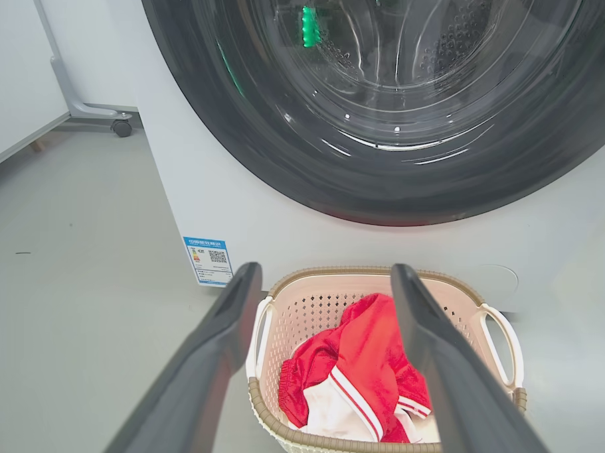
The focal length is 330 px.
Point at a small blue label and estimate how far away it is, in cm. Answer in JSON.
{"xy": [209, 259], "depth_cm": 53.1}
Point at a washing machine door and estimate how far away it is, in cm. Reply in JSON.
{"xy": [372, 185], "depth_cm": 39.6}
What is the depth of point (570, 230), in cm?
42.9
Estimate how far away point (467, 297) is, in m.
0.41
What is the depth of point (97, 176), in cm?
76.4
